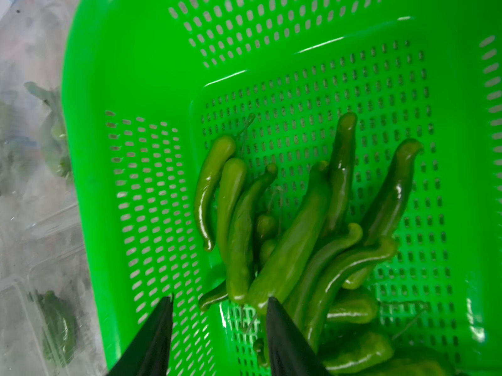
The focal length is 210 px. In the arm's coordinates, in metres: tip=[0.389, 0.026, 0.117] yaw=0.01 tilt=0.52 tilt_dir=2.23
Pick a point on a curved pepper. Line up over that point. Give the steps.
Curved pepper: pixel (295, 304)
Spot straight below the gripper: (253, 260)
Offset right in the picture ≈ 0.029 m
Offset up in the picture ≈ -0.020 m
Picture right, in the arm's axes = (cos(yaw), sin(yaw)) = (cos(0.01), sin(0.01)) = (1.000, 0.010)
Picture up, in the arm's axes = (-sin(yaw), cos(yaw)) = (-0.010, 1.000)
Move = offset right · picture right + offset up · picture up = 0.029 · (1.000, 0.010) + (-0.020) · (-0.010, 1.000) = (0.029, -0.020) m
Goal = tip + move = (0.389, 0.026) + (0.029, -0.020) = (0.418, 0.006) m
Length of the move = √(0.029² + (-0.020)²) = 0.035 m
Lined up before the move (within 0.02 m)? 0.035 ≥ 0.02, so no
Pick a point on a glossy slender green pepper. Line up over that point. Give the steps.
Glossy slender green pepper: pixel (239, 269)
Spot straight below the gripper: (253, 260)
Offset right in the picture ≈ -0.008 m
Offset up in the picture ≈ -0.006 m
Picture right, in the arm's axes = (cos(yaw), sin(yaw)) = (cos(0.01), sin(0.01)) = (1.000, 0.010)
Picture up, in the arm's axes = (-sin(yaw), cos(yaw)) = (-0.010, 1.000)
Move = offset right · picture right + offset up · picture up = -0.008 · (1.000, 0.010) + (-0.006) · (-0.010, 1.000) = (-0.008, -0.006) m
Goal = tip + move = (0.389, 0.026) + (-0.008, -0.006) = (0.381, 0.020) m
Length of the move = √((-0.008)² + (-0.006)²) = 0.010 m
Lined up before the move (within 0.02 m)? 0.010 < 0.02, so yes
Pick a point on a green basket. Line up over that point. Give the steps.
Green basket: pixel (172, 68)
Spot straight below the gripper: (253, 260)
Offset right in the picture ≈ -0.065 m
Offset up in the picture ≈ 0.132 m
Picture right, in the arm's axes = (cos(yaw), sin(yaw)) = (cos(0.01), sin(0.01)) = (1.000, 0.010)
Picture up, in the arm's axes = (-sin(yaw), cos(yaw)) = (-0.010, 1.000)
Move = offset right · picture right + offset up · picture up = -0.065 · (1.000, 0.010) + 0.132 · (-0.010, 1.000) = (-0.066, 0.131) m
Goal = tip + move = (0.389, 0.026) + (-0.066, 0.131) = (0.323, 0.157) m
Length of the move = √((-0.066)² + 0.131²) = 0.147 m
Lined up before the move (within 0.02 m)? 0.147 ≥ 0.02, so no
